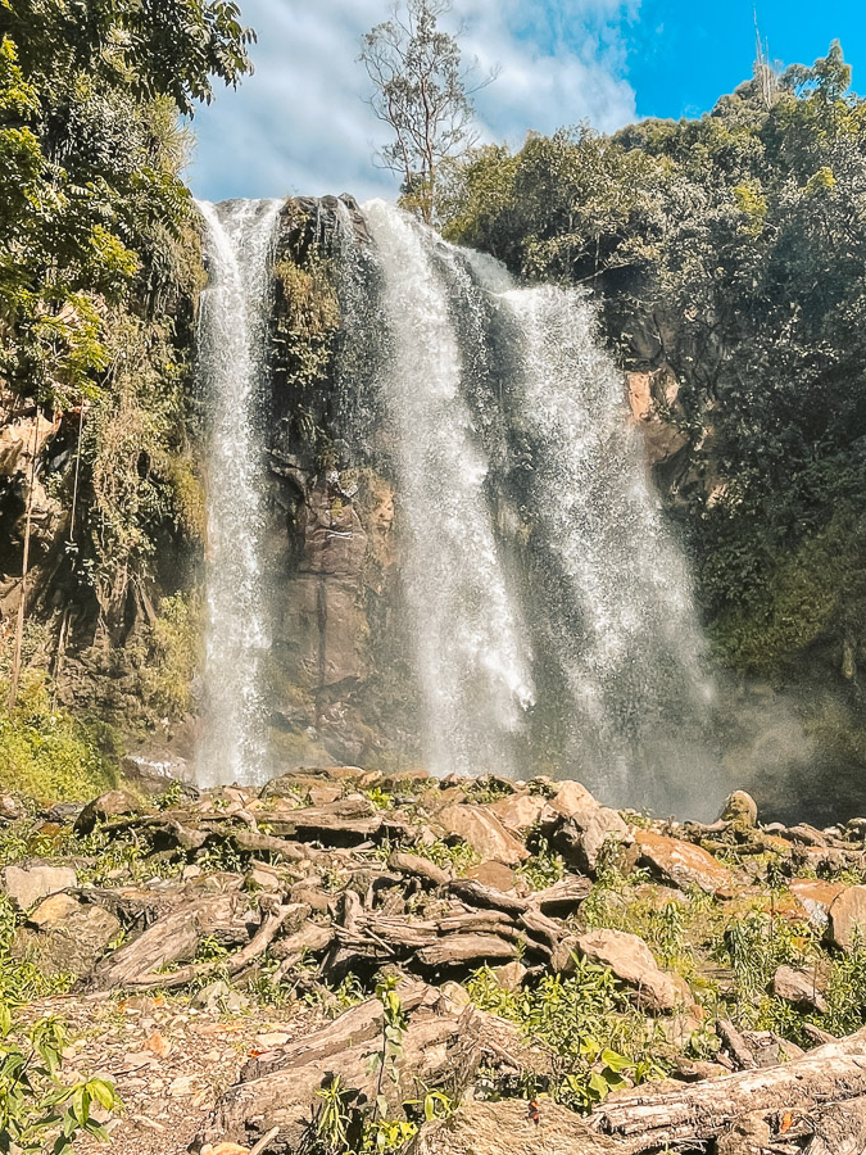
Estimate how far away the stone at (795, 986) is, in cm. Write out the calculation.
Endpoints: (771, 984), (825, 1001)
Real size ≈ 30.2 cm
Size in the image = √((825 - 771)² + (1001 - 984)²) = 57 px
Focal length ≈ 740 px
Distance from the camera = focal length × real size / size in the image = 740 × 30.2 / 57 = 392.1 cm
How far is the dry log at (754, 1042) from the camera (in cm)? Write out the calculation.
Endpoints: (715, 1029), (804, 1053)
Real size ≈ 39.8 cm
Size in the image = √((804 - 715)² + (1053 - 1029)²) = 92 px
Distance from the camera = focal length × real size / size in the image = 740 × 39.8 / 92 = 320.1 cm
